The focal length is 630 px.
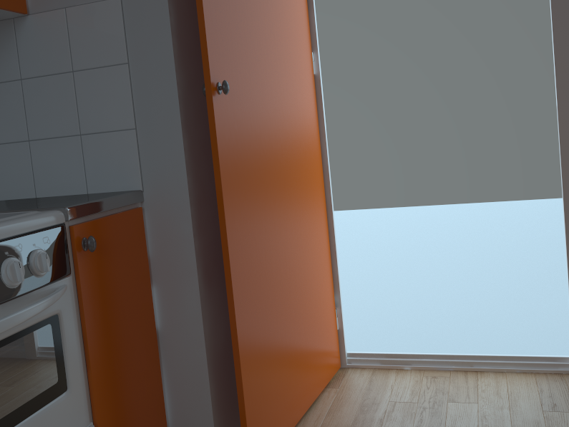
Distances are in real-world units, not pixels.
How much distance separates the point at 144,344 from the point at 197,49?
88cm

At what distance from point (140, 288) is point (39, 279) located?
45 cm

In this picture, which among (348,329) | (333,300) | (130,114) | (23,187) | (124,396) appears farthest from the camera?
(348,329)

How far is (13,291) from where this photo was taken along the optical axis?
50.0 inches

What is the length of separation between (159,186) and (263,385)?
67cm

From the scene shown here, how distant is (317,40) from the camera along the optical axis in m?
2.50

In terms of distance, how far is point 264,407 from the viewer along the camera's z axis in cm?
193

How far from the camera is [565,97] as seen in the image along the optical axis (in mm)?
2279

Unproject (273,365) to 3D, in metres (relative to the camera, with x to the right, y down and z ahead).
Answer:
(-0.04, 0.47, 2.00)

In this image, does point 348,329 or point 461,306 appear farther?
point 461,306

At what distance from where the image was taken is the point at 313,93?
2.48 meters

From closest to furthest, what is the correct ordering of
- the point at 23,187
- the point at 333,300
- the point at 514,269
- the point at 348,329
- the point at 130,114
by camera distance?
the point at 130,114 → the point at 23,187 → the point at 333,300 → the point at 348,329 → the point at 514,269

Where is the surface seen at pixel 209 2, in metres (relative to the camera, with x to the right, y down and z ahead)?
(-0.21, -0.58, 1.70)

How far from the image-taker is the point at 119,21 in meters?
1.76

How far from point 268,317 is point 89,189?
671 millimetres

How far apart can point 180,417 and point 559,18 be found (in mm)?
1844

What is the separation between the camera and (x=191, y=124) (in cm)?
182

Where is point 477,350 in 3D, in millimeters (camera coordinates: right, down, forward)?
(1703, 1207, 5750)

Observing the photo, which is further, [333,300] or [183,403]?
[333,300]

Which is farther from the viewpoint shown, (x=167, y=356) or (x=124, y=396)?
(x=167, y=356)

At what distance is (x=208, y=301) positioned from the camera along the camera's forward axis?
1871 mm

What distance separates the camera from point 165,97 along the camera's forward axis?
5.76ft

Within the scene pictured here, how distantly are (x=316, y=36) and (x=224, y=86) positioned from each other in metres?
0.90
